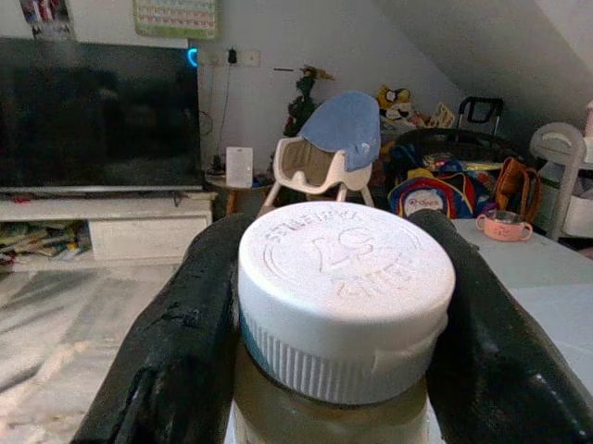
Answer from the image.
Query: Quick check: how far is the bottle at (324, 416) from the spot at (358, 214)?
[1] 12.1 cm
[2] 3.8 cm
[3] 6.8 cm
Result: 2
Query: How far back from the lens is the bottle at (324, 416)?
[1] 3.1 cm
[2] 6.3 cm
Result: 2
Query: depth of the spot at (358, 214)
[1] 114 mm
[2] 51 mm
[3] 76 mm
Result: 3
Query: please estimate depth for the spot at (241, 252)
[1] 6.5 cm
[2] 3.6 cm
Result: 1
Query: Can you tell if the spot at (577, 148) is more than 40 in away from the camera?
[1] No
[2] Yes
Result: 2
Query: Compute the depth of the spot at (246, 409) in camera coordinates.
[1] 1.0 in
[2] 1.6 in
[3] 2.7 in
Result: 3
